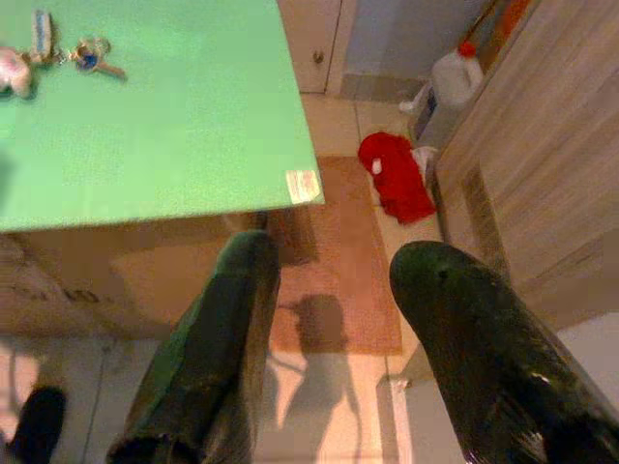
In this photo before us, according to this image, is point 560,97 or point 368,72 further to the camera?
point 368,72

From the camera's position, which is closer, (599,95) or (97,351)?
(599,95)

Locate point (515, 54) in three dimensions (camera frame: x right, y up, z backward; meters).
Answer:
(0.316, 0.266, -0.586)

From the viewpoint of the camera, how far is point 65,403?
650 millimetres

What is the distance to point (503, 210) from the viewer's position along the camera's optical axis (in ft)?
2.014

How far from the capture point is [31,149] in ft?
0.895

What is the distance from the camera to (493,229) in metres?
0.638

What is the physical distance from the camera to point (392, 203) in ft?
2.944

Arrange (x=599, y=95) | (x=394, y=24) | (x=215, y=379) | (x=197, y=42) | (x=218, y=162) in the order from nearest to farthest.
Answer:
(x=215, y=379), (x=218, y=162), (x=197, y=42), (x=599, y=95), (x=394, y=24)

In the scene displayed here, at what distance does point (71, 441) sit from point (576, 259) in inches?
30.92

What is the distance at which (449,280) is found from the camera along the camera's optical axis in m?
0.075

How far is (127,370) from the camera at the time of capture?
68.1cm

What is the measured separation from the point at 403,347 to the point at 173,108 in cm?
63.2

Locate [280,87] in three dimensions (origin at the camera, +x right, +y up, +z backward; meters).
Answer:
(-0.023, 0.118, -0.323)

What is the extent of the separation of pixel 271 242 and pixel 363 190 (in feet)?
2.759

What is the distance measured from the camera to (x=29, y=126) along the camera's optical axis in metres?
0.283

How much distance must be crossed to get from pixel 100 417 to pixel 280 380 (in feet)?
0.996

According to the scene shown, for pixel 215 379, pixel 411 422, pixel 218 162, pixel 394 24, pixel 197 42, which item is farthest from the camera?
pixel 394 24

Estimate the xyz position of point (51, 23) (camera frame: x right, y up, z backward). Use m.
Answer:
(-0.225, 0.182, -0.342)

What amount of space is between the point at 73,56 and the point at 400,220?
705mm

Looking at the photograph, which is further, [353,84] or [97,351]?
[353,84]

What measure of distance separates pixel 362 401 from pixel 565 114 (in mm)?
559

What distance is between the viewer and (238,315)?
2.54 inches
